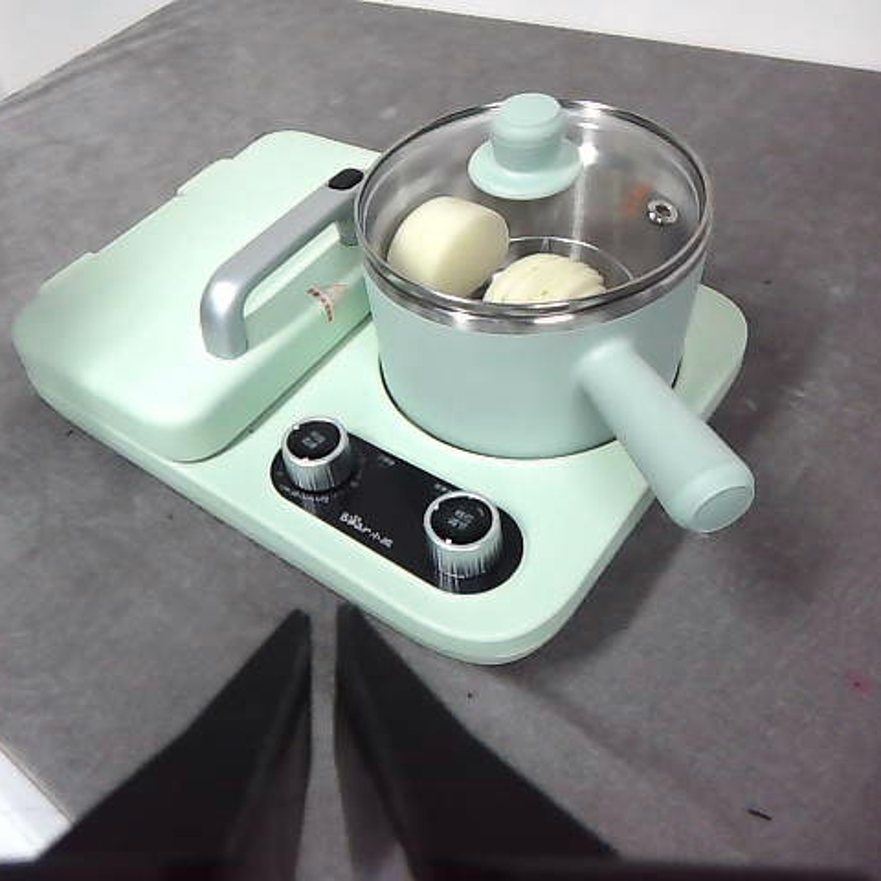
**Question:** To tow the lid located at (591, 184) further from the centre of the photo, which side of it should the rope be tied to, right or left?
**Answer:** Right

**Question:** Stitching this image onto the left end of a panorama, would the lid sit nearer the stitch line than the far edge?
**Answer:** Yes

